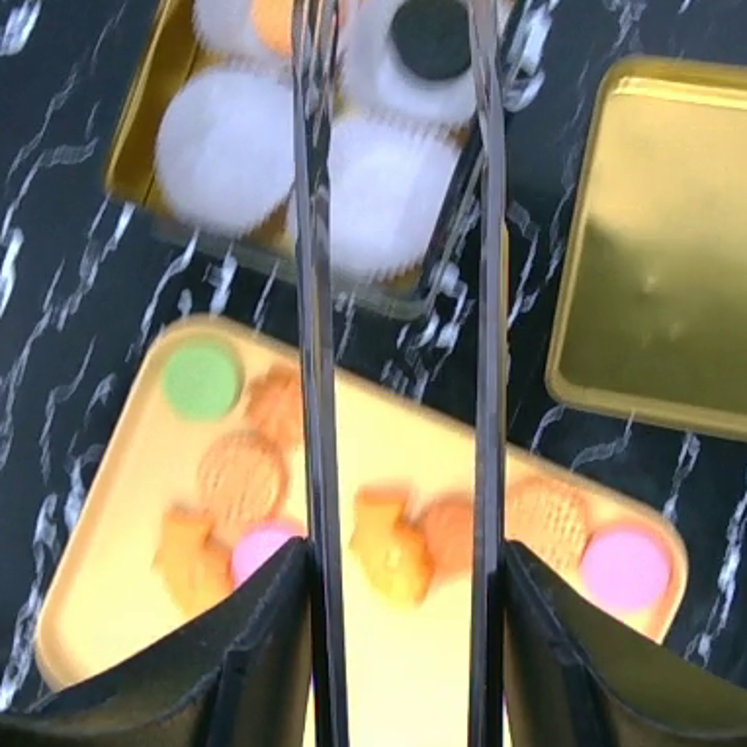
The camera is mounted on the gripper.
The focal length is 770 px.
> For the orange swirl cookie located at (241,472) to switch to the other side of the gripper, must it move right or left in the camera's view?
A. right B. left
A. right
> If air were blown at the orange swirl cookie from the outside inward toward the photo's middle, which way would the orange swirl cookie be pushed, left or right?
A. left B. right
B. right
